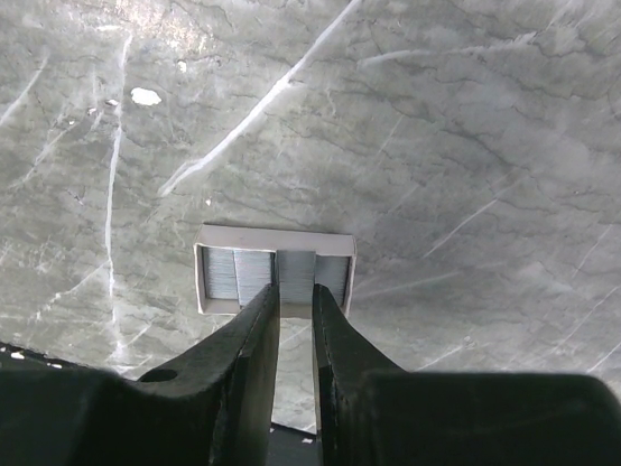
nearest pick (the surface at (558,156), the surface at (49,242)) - the surface at (558,156)
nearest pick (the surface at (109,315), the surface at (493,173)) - the surface at (493,173)
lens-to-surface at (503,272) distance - 16.1cm
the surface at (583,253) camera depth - 15.5cm
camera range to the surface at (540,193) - 14.3cm
